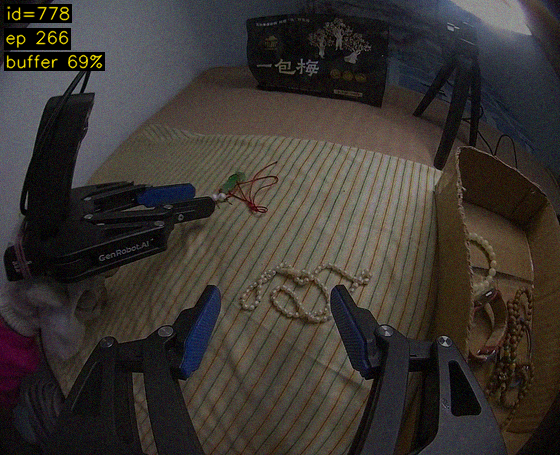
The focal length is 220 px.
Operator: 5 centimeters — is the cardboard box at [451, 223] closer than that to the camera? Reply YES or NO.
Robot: NO.
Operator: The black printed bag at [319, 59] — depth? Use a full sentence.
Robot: In camera coordinates, the black printed bag at [319, 59] has a depth of 24.7 centimeters.
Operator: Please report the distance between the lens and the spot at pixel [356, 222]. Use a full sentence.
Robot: Seen from the camera, the spot at pixel [356, 222] lies at a depth of 17.2 centimeters.
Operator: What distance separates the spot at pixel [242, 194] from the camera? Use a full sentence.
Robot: The camera sees the spot at pixel [242, 194] at a depth of 20.4 centimeters.
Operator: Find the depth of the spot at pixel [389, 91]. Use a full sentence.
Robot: The picture puts the spot at pixel [389, 91] at a depth of 29.6 centimeters.
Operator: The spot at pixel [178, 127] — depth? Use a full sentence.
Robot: Seen from the camera, the spot at pixel [178, 127] lies at a depth of 30.4 centimeters.
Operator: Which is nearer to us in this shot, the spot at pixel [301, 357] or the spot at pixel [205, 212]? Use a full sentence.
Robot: Looking at the spot at pixel [301, 357] and the spot at pixel [205, 212], what sits nearer the lens is the spot at pixel [301, 357].
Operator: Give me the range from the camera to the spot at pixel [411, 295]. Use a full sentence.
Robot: By my estimate, the spot at pixel [411, 295] is 13.3 centimeters from the camera.
